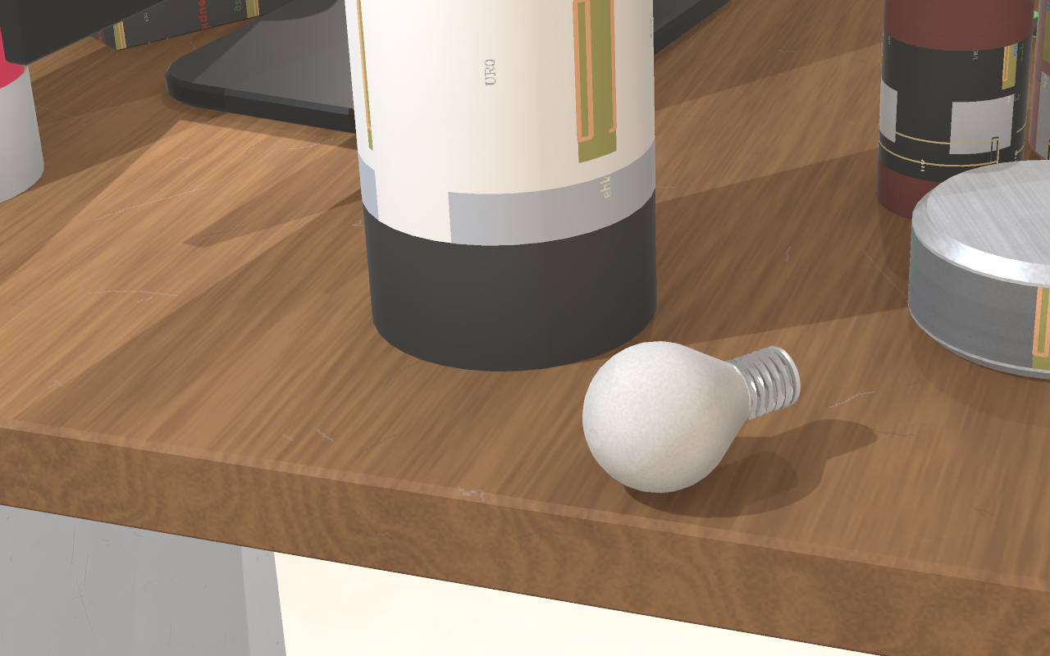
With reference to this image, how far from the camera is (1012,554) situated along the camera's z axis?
18.80 inches

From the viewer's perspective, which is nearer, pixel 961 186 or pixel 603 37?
pixel 603 37

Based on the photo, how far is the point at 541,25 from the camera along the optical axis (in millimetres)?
527

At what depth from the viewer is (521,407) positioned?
1.814 ft

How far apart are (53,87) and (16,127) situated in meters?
0.112

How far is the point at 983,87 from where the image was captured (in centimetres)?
62.9

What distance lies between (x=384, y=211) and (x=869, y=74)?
0.935 ft

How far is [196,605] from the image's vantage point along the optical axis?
140.8 cm

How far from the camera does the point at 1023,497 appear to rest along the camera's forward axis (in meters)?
0.500

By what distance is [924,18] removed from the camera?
2.047ft

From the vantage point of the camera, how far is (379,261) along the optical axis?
582 millimetres

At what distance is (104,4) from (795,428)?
0.853ft

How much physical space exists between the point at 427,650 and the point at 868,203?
3.345ft

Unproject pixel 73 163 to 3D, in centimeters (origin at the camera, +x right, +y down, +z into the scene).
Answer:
(-16.7, -6.1, 73.3)

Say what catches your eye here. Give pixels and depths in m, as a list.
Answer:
- bulb (678, 410): 0.487 m

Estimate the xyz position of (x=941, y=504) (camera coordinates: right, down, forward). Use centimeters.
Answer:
(10.5, 4.5, 49.9)

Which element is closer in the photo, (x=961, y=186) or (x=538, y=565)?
(x=538, y=565)

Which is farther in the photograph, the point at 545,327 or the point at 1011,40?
the point at 1011,40
